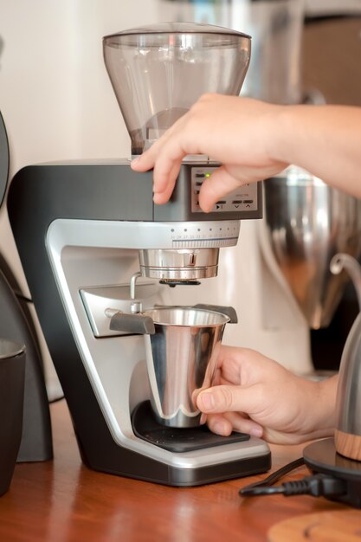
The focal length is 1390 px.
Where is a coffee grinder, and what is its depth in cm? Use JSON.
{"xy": [136, 262], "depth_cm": 126.3}
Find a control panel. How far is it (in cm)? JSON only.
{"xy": [229, 200], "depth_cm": 115.5}
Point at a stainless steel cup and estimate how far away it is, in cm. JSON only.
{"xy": [182, 360], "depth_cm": 116.4}
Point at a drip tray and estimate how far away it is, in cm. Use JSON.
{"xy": [177, 434], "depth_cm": 119.0}
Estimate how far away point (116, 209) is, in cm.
116.2
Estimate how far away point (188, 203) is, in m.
1.124
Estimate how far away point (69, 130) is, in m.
1.567
